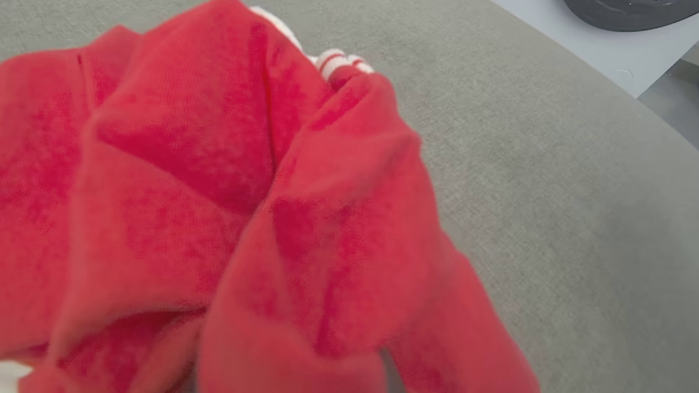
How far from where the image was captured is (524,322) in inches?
7.53

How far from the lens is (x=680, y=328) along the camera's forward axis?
0.790 ft

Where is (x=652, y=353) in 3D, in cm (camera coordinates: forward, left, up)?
(22.0, -15.9, -8.3)

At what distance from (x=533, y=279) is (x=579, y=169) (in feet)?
0.406

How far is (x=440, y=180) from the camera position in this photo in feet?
0.732

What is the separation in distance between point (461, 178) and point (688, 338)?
0.526ft

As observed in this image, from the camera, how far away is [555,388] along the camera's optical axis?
0.180 m

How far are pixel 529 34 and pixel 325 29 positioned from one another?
25.1 cm

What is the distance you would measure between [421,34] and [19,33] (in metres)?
0.283

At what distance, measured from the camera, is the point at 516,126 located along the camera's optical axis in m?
0.294

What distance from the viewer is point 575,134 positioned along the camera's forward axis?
1.060 ft

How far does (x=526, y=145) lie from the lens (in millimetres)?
283

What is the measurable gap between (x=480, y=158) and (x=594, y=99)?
0.199 metres

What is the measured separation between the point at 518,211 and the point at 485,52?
0.186m

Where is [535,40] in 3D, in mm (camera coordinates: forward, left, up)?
(425, -191, 162)

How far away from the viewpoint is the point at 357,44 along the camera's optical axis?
0.291m

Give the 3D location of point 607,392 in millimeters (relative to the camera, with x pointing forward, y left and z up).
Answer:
(193, -119, -91)

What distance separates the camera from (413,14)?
0.364 metres
